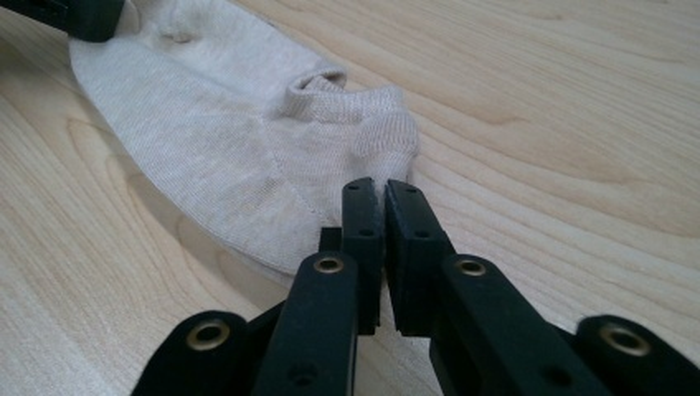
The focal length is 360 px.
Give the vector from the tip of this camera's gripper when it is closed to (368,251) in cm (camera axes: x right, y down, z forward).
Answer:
(-0.5, 0.5, -3.6)

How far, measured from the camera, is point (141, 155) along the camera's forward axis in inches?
4.99

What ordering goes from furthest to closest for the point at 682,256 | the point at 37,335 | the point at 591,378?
the point at 682,256 → the point at 37,335 → the point at 591,378

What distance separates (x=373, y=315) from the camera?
0.255 ft

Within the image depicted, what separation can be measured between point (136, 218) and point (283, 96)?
0.071m

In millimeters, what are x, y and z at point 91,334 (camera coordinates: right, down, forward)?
(-77, 41, 106)

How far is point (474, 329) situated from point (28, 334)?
12.6 cm

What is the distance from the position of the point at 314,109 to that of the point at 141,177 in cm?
6.9

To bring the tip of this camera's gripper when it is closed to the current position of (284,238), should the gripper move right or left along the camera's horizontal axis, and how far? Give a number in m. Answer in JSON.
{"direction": "left", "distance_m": 0.027}

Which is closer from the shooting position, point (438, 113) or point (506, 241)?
point (506, 241)

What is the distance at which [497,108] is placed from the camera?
0.165 meters

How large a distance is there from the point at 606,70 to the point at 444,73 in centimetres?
8.6

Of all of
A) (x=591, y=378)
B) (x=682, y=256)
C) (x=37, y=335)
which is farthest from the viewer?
(x=682, y=256)

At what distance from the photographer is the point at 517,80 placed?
17.7 centimetres

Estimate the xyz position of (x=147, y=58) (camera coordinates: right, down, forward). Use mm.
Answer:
(-91, -63, 162)

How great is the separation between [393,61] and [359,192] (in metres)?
0.110

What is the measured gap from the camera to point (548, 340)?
52 millimetres

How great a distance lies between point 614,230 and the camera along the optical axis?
0.431 feet

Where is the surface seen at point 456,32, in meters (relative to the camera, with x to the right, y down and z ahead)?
(0.059, -0.092, 0.197)

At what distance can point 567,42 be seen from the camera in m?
0.197

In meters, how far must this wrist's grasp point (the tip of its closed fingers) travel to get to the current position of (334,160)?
0.028

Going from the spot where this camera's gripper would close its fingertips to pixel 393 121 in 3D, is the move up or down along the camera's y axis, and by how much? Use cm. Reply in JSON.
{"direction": "up", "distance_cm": 3.3}

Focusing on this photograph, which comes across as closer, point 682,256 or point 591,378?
point 591,378

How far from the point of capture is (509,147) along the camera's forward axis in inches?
5.98

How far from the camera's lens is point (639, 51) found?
0.194m

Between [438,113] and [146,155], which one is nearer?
[146,155]

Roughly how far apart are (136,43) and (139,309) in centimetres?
12.4
